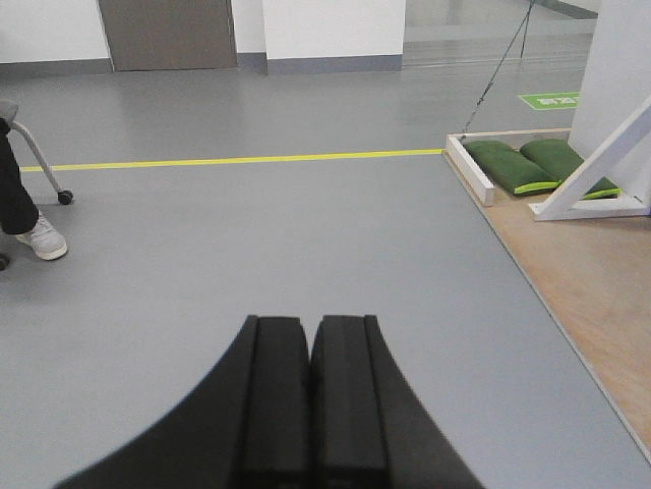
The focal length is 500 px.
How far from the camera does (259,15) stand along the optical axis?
11.857ft

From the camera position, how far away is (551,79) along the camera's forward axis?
3.259m

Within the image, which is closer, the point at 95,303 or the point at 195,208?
the point at 95,303

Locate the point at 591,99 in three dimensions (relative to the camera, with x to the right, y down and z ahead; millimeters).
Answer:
(1146, -503, 2085)

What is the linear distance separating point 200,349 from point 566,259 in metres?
1.144

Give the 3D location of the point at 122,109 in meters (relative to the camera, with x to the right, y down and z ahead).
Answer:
(-1.148, -0.678, 3.068)

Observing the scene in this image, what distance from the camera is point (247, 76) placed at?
3.562 meters

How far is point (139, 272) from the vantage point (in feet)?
5.384

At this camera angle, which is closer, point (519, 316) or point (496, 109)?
point (519, 316)

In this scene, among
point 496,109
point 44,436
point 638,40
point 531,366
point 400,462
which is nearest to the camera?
point 400,462

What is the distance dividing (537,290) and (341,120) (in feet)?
5.173

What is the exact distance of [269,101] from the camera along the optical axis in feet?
10.157

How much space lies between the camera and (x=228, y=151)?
8.084 ft

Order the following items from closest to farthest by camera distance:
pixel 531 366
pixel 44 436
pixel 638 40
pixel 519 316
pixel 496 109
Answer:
1. pixel 44 436
2. pixel 531 366
3. pixel 519 316
4. pixel 638 40
5. pixel 496 109

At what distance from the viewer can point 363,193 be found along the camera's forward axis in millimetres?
2044

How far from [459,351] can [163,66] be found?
127.72 inches

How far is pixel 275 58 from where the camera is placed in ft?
11.587

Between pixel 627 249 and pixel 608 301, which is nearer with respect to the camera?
pixel 608 301

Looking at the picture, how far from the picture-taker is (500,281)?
5.040 ft

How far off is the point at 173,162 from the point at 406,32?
2106mm

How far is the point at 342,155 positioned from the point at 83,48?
241.3cm

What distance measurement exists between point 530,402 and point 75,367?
1109 mm

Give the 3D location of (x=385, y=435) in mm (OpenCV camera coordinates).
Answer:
(14, 42, 99)
